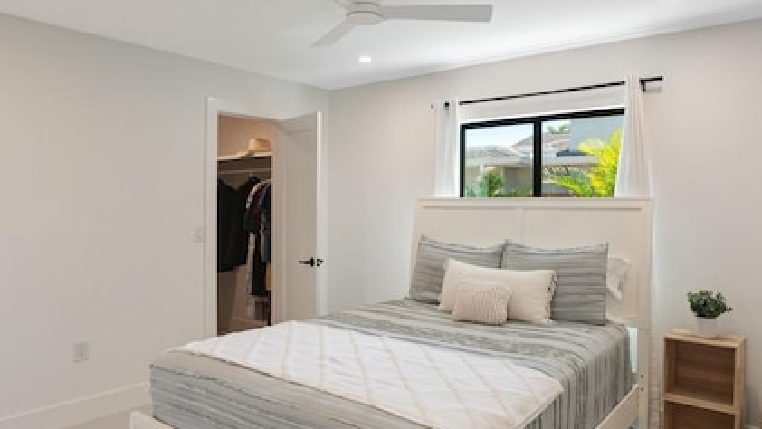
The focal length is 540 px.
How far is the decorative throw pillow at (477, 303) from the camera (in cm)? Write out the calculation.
Endpoints: (452, 303), (508, 303)
Real size ≈ 32.8 cm
Size in the image = 508 - 452 = 56 px
Distance = focal length * real size / size in the image = 540 * 32.8 / 56 = 316.3 cm
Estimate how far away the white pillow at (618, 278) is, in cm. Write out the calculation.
Endpoints: (620, 255), (614, 299)
Real size ≈ 27.6 cm
Size in the image = sqrt((620 - 614)^2 + (299 - 255)^2) = 44 px
Distance = focal length * real size / size in the image = 540 * 27.6 / 44 = 338.7 cm
